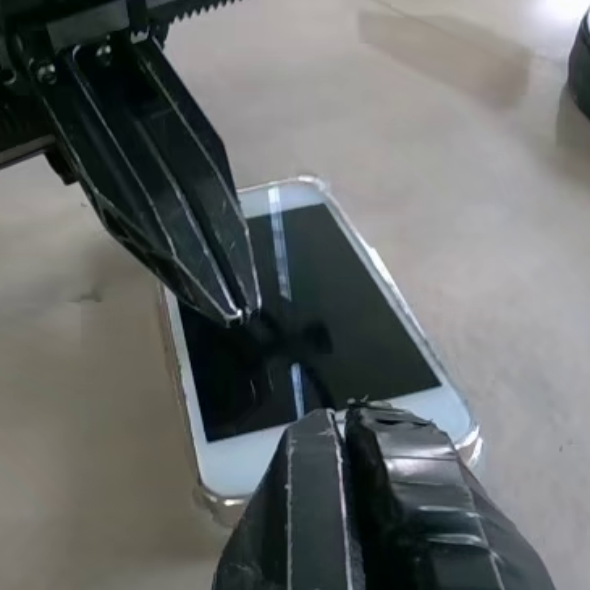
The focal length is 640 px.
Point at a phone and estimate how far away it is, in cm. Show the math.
Position in the image: (337, 338)
Endpoints: (172, 371), (411, 315)
Size in the image = sqrt((411 - 172)**2 + (371 - 315)**2) = 245 px
Physical size ~ 6.1 cm
Depth = focal length * physical size / size in the image = 640 * 6.1 / 245 = 15.9 cm
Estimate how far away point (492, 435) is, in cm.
14.2
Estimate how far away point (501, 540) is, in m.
0.065
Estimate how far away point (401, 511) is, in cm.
6.7
